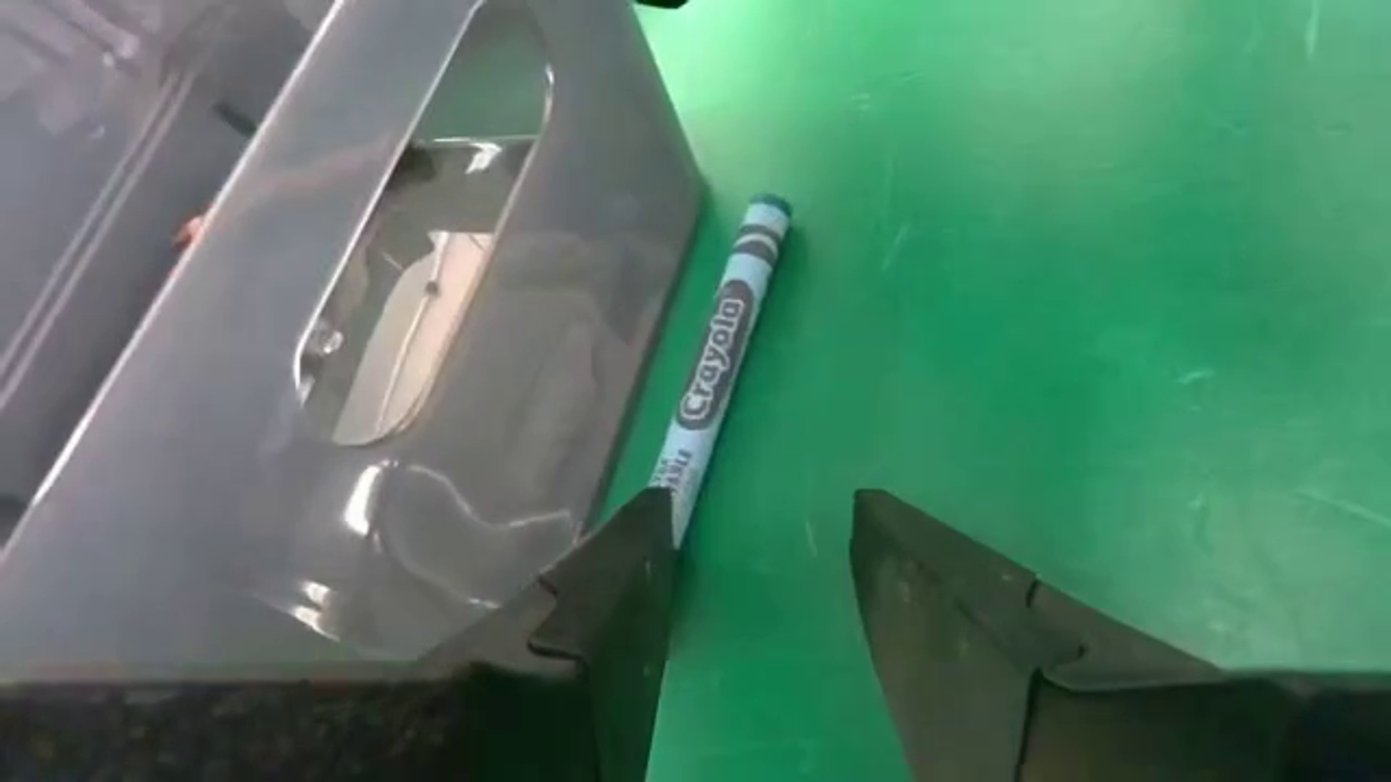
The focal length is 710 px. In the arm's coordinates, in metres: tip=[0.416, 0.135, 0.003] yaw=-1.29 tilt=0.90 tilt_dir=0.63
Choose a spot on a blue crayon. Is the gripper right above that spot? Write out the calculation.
Blue crayon: pixel (692, 433)
Spot straight below the gripper: (779, 531)
Error right in the picture ≈ -0.012 m
Error up in the picture ≈ 0.017 m
Picture right, in the arm's axes = (cos(yaw), sin(yaw)) = (cos(-1.29), sin(-1.29)) = (0.277, -0.961)
Picture up, in the arm's axes = (-sin(yaw), cos(yaw)) = (0.961, 0.277)
Move = error right · picture right + error up · picture up = -0.012 · (0.277, -0.961) + 0.017 · (0.961, 0.277) = (0.013, 0.016) m
New position = tip + move = (0.416, 0.135) + (0.013, 0.016) = (0.429, 0.151) m
Length of the move = √(0.013² + 0.016²) = 0.021 m
Lined up (within 0.02 m)? 0.021 ≥ 0.02, so no
